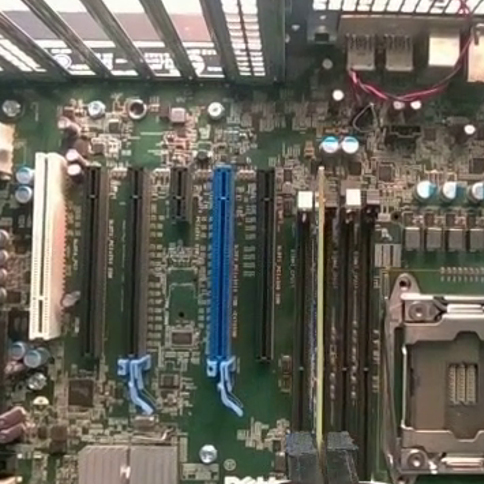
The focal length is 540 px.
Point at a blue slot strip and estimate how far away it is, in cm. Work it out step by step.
Pixel: (220, 360)
Opposite edges: (216, 168), (225, 405)
Size in pixels = √((225 - 216)² + (405 - 168)²) = 237 px
Actual size ≈ 10.9 cm
Depth = focal length · actual size / size in pixels = 540 · 10.9 / 237 = 24.8 cm
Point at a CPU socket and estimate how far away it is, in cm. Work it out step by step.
Pixel: (456, 351)
Opposite edges: (460, 472), (465, 296)
Size in pixels = √((465 - 460)² + (472 - 296)²) = 176 px
Actual size ≈ 8.3 cm
Depth = focal length · actual size / size in pixels = 540 · 8.3 / 176 = 25.5 cm
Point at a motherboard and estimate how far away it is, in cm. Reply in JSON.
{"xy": [229, 269], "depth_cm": 25.3}
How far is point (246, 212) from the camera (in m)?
0.261
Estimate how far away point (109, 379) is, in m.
0.257
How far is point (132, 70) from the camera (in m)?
0.248
